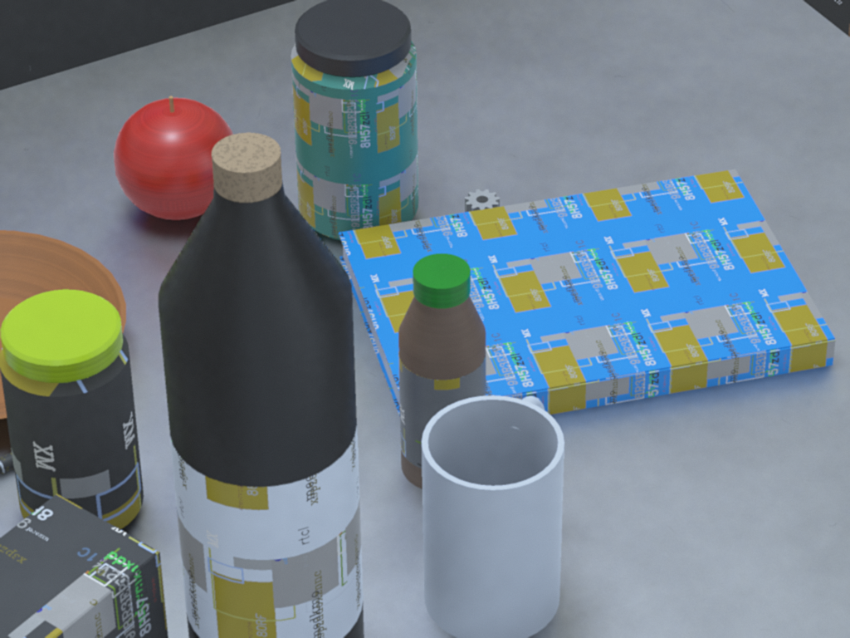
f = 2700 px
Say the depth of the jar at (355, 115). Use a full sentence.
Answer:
The jar at (355, 115) lies at roughly 1.57 metres from the camera.
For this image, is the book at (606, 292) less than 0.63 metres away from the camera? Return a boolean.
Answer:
false
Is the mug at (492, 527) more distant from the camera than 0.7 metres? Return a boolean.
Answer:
true
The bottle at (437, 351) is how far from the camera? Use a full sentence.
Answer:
From the lens, the bottle at (437, 351) is about 1.40 metres away.
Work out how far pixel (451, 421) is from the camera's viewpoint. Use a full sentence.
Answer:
The range from the camera to pixel (451, 421) is 1.36 metres.
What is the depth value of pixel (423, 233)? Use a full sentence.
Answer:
The depth of pixel (423, 233) is 1.61 metres.
